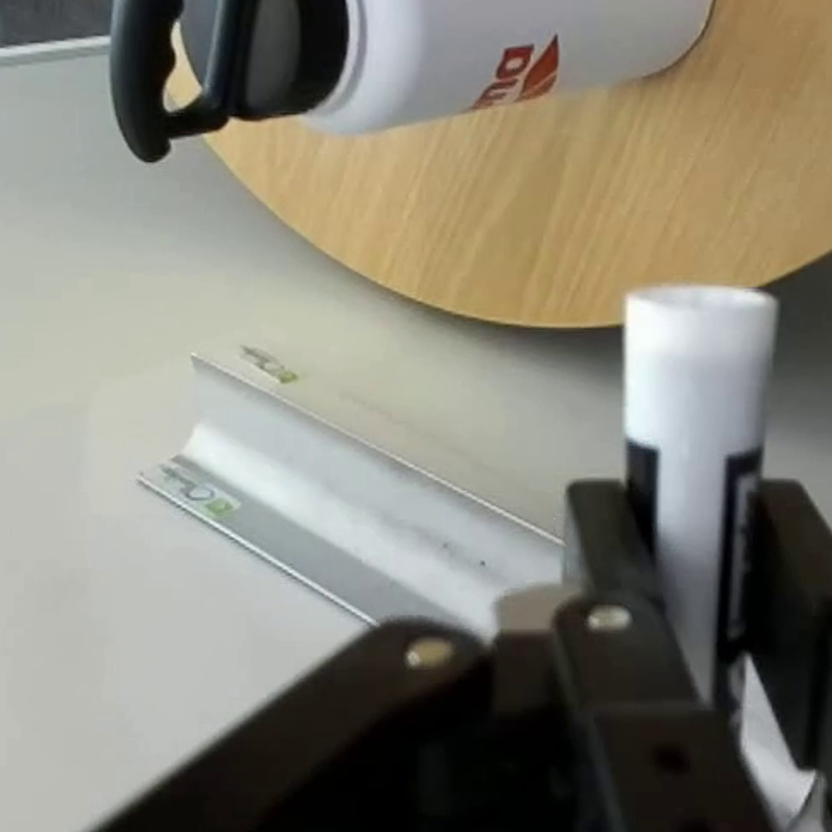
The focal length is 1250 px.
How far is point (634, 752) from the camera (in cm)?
9.8
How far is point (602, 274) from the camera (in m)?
0.651
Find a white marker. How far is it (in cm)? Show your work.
Position in the image: (697, 327)
Edges: (629, 495), (750, 504)
Apparent size = sqrt((750 - 629)**2 + (504 - 495)**2) = 121 px
Actual size ~ 1.5 cm
Depth = focal length * actual size / apparent size = 1250 * 1.5 / 121 = 15.5 cm
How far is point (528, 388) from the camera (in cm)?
67.0
